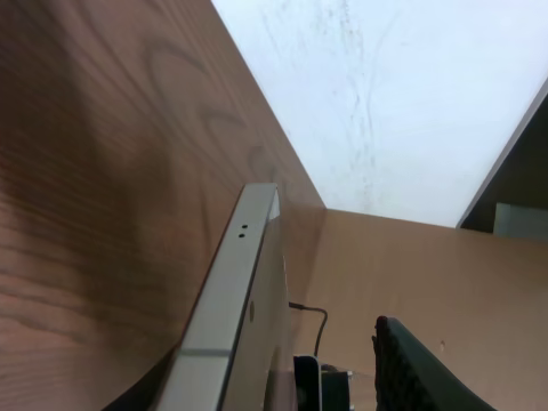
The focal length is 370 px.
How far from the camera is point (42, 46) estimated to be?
0.249 meters

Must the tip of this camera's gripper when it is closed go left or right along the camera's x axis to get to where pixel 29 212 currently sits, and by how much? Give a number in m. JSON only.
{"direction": "left", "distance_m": 0.169}

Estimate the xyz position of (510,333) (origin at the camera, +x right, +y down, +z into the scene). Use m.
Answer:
(0.561, 0.305, 0.820)

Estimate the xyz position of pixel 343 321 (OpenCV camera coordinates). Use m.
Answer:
(0.182, 0.304, 0.958)

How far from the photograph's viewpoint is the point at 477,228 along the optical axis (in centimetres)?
93.6

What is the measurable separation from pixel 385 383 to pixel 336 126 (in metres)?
0.557

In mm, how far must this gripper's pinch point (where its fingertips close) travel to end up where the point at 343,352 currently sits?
915

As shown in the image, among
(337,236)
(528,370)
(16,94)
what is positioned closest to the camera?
(16,94)

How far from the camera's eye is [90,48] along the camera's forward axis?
28.1 centimetres

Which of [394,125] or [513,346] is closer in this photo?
[394,125]

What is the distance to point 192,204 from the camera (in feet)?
1.442

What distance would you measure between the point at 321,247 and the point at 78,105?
33.20 inches

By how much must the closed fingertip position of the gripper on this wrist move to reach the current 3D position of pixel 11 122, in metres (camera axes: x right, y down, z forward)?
(-0.166, -0.084, 0.145)

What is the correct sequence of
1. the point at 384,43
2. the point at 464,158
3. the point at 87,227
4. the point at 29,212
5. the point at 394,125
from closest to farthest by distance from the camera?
1. the point at 29,212
2. the point at 87,227
3. the point at 384,43
4. the point at 394,125
5. the point at 464,158

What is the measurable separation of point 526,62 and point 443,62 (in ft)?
0.276

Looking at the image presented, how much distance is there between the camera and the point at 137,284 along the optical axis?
0.372m

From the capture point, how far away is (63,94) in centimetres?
26.7

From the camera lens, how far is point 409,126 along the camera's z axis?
0.549m

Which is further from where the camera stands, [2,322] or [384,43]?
[384,43]

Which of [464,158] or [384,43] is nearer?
[384,43]

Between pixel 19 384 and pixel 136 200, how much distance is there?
0.158 meters

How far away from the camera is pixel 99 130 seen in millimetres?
300

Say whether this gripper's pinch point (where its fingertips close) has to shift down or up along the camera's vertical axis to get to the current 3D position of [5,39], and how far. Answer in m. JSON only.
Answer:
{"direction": "up", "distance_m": 0.129}

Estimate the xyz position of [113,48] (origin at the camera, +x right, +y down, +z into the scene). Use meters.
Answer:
(-0.123, -0.121, 0.299)

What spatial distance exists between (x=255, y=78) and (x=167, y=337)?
360 mm

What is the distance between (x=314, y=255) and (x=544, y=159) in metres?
0.606

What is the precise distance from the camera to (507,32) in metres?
0.334
